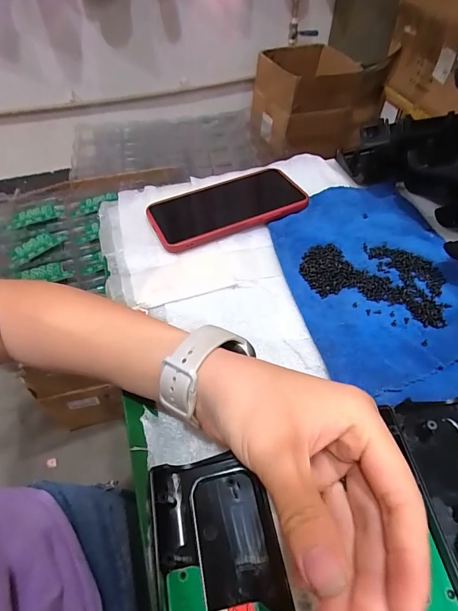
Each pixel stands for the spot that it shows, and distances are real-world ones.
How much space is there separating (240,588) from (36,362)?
0.208 metres

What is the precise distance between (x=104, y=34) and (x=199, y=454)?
143.3 centimetres

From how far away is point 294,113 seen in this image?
1.364 meters

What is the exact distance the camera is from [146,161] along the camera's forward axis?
1.398 meters

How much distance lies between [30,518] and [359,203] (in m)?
0.451

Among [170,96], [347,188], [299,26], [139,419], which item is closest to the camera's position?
[139,419]

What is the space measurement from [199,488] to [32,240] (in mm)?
750

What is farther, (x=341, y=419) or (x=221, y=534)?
(x=221, y=534)

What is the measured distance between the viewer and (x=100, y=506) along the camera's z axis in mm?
381

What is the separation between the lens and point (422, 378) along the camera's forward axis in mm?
272

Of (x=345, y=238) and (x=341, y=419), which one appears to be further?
(x=345, y=238)

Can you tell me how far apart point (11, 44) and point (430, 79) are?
1388mm

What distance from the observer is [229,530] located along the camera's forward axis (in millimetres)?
218

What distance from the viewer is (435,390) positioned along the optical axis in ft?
0.879

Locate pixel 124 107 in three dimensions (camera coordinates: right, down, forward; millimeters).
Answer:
(-395, -752, 1381)

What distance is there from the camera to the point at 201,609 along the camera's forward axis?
191 mm

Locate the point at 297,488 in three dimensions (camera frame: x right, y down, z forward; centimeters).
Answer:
(2.8, 7.4, 14.7)

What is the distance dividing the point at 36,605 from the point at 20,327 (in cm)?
21.1

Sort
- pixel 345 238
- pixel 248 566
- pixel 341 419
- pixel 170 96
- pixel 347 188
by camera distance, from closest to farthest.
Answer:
pixel 341 419
pixel 248 566
pixel 345 238
pixel 347 188
pixel 170 96

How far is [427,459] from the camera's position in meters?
0.242

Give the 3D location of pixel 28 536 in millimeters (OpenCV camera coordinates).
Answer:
(-175, 202, 318)

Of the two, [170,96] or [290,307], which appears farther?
[170,96]

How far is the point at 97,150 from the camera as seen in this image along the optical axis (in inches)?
55.13
